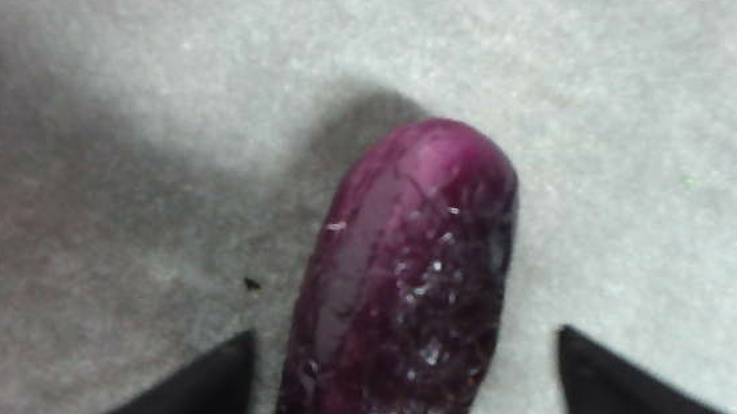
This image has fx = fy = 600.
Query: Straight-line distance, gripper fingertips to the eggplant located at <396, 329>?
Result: about 0.023 metres
